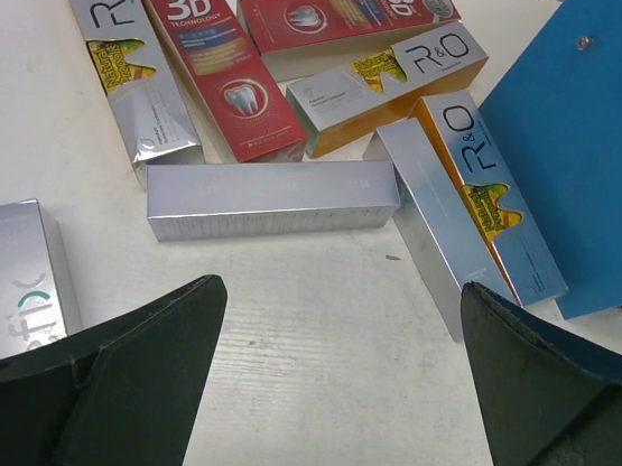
Operator: Hit the red box at (187, 9) sideways toward the nearest side edge of the frame. Which way is that, right or left?
Robot: left
Operator: Suppose you stand behind the camera facing the same way. Which shoulder, left or right, is the red box at (187, 9) farther from?
Robot: right
